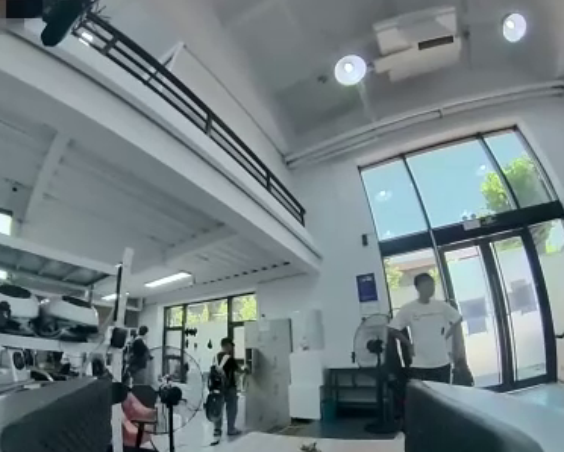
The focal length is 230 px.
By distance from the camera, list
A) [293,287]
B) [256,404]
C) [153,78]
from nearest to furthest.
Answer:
[153,78]
[256,404]
[293,287]

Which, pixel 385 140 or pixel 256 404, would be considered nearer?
pixel 256 404

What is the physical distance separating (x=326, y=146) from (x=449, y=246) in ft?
9.829

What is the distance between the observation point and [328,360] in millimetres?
3396

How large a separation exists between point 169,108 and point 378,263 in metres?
3.685

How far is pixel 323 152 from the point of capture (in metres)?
4.909

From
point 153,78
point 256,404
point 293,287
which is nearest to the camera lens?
point 153,78

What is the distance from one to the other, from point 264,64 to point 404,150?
3186 mm

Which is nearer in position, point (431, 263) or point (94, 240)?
point (94, 240)

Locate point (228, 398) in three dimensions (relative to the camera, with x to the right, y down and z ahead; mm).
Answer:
(-846, 2827, 3042)

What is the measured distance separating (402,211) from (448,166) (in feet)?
4.505

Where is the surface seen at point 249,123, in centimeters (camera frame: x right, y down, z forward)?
(-56.2, -189.9, 416.5)

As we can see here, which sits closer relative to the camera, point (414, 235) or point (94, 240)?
point (94, 240)

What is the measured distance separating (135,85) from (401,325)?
326.3cm

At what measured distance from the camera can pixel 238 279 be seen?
485.6 centimetres

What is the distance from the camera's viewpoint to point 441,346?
1.979m

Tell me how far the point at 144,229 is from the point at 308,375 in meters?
3.270

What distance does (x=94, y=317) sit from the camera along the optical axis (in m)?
0.908

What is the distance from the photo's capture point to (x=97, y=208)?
7.310ft

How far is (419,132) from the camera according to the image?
14.253 ft

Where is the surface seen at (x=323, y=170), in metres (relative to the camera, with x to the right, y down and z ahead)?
(0.914, -1.219, 5.109)

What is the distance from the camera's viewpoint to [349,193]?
4.637 meters

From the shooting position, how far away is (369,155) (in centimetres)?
472.4
